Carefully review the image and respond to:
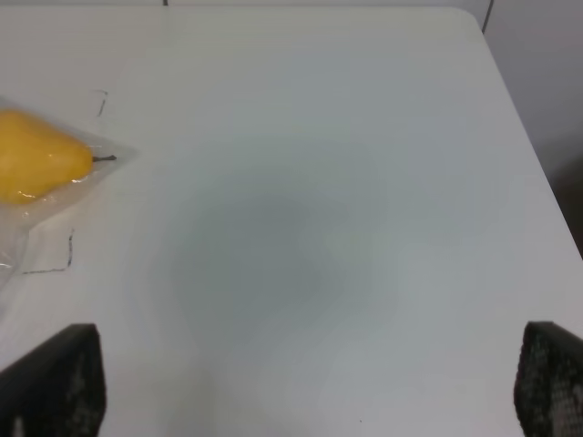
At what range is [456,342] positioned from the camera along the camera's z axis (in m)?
0.41

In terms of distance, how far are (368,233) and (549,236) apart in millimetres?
153

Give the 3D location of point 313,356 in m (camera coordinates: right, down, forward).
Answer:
(0.018, 0.097, 0.397)

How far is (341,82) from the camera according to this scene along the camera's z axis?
1.992 feet

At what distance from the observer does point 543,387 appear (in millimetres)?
107

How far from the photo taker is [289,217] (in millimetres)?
481

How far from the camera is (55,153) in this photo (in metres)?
0.47

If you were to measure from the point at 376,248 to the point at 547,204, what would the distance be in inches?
6.48

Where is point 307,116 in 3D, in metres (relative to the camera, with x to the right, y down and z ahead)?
(0.019, -0.110, 0.570)

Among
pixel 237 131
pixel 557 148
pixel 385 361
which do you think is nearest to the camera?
pixel 385 361

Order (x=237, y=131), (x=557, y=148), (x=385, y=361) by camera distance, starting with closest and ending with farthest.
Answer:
(x=385, y=361)
(x=237, y=131)
(x=557, y=148)

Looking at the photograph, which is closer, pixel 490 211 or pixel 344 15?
pixel 490 211

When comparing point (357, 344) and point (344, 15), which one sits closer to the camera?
point (357, 344)

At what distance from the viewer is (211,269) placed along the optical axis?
17.54 inches

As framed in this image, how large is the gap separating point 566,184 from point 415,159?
0.61 meters

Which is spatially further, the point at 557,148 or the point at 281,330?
the point at 557,148

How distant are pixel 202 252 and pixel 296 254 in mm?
78

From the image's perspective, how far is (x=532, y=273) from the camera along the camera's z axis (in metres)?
0.45

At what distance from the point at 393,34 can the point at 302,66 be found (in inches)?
5.05

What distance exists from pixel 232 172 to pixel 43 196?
16.9cm

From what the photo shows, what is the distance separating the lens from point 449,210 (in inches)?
19.18

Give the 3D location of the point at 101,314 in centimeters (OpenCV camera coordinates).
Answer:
(-14.2, 7.0, 41.8)

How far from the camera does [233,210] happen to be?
0.49m
